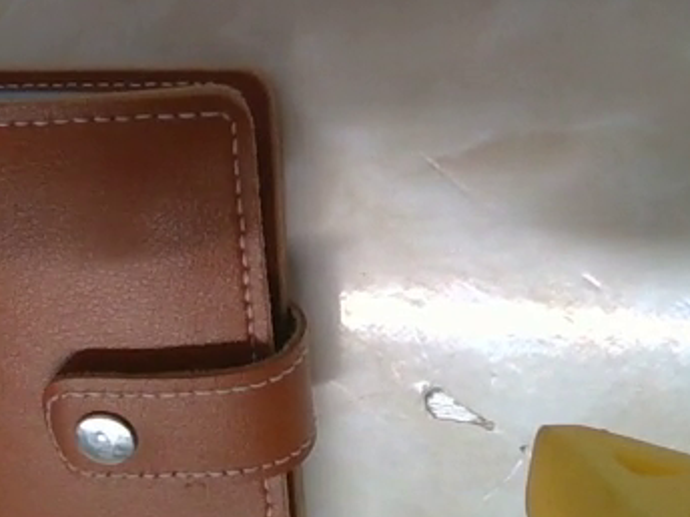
Prompt: If the wallet were pushed directly toward the centre of the photo, which way would it move in the image, right or left?
Response: Right

Prompt: The wallet never gets reached by a sideways scan starting at the image centre if the scan goes which way, right or left?
Response: Right

